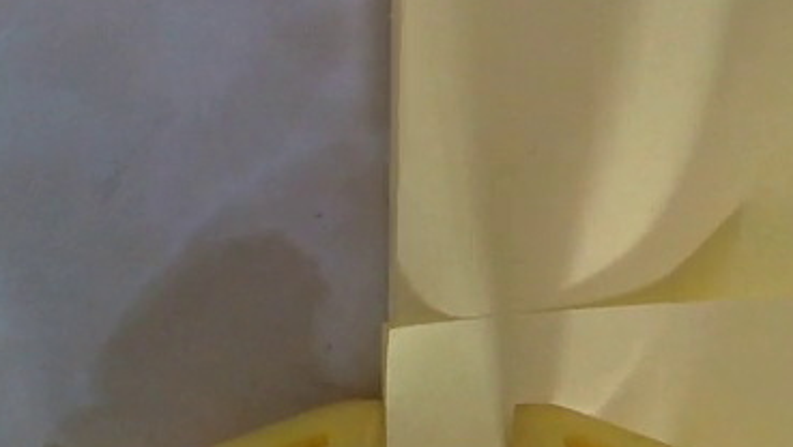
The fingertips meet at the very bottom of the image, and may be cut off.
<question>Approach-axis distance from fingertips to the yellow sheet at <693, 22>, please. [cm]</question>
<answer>around 4.0 centimetres</answer>
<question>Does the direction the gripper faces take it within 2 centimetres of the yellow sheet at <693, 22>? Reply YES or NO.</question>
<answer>NO</answer>
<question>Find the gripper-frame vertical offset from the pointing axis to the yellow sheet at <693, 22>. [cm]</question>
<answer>3.6 centimetres up</answer>
